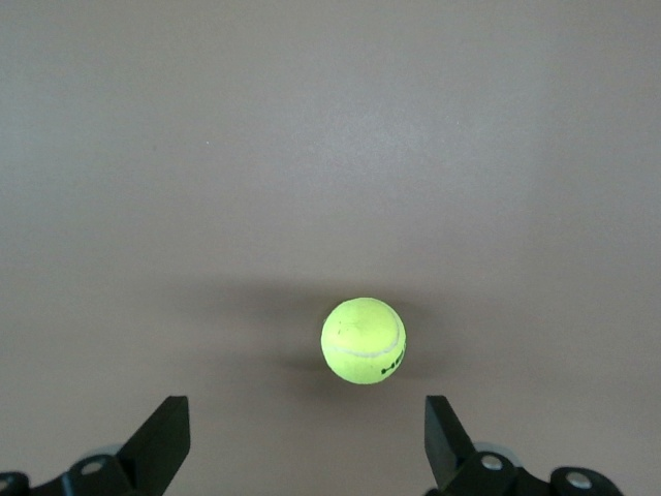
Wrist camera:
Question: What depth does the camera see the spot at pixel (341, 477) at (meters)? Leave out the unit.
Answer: 0.360

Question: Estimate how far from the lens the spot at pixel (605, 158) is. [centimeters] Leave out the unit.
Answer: 32.2

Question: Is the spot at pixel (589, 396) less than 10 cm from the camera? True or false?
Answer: False.

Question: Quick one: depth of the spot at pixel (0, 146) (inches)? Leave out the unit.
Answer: 13.6

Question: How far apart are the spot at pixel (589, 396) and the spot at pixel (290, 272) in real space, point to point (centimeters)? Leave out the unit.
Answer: 27.8

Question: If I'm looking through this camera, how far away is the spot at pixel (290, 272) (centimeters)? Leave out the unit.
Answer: 34.4

